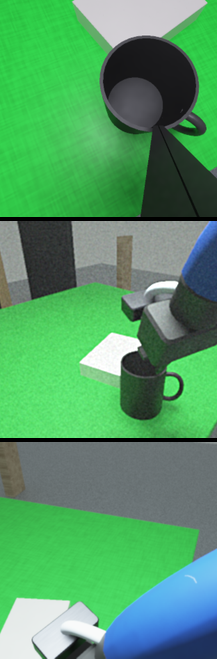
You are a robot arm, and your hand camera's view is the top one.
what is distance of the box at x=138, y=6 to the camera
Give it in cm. around 22.6 cm
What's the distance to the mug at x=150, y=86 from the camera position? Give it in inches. around 9.5 in
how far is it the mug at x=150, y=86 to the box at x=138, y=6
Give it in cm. around 12.1 cm
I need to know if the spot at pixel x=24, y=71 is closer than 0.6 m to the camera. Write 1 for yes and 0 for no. 1
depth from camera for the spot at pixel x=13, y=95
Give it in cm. around 25.2 cm
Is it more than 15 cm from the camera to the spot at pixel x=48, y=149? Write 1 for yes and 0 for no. 1
